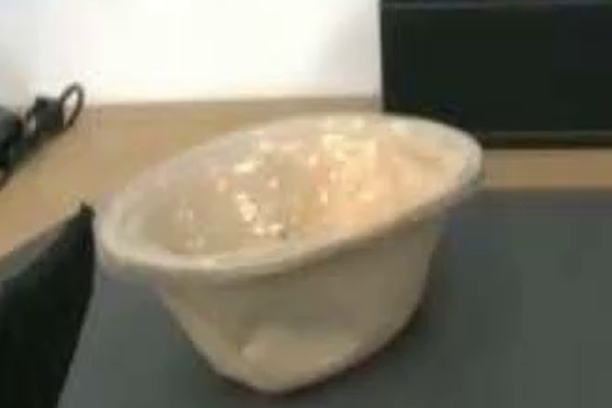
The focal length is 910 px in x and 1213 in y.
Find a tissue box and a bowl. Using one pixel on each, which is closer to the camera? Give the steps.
Tissue box: pixel (532, 66), depth: about 71.4 cm
Bowl: pixel (332, 277), depth: about 42.2 cm
Depths: 42.2 < 71.4
Answer: bowl
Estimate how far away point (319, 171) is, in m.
0.54
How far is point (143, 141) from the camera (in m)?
0.82
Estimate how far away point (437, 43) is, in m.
0.72
